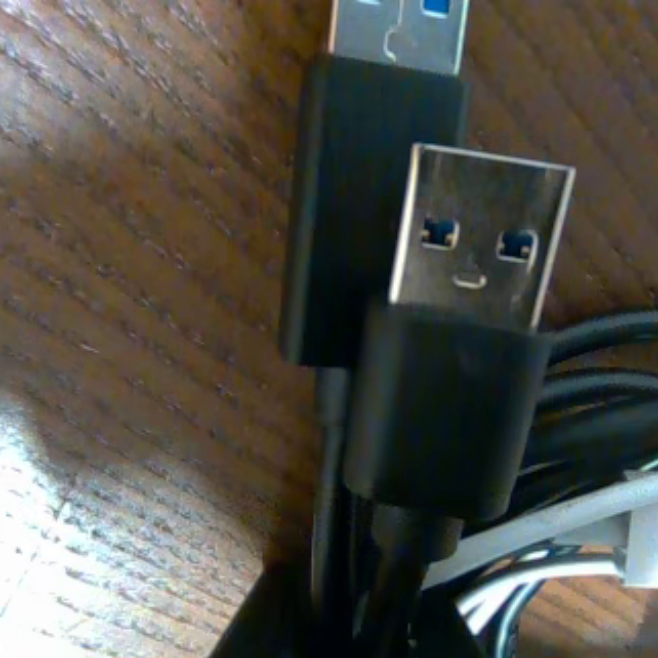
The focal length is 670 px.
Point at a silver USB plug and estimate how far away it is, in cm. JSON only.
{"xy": [484, 197], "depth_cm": 5.3}
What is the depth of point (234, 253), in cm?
7.0
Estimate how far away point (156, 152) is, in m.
0.063
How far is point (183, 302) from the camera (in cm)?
7.1
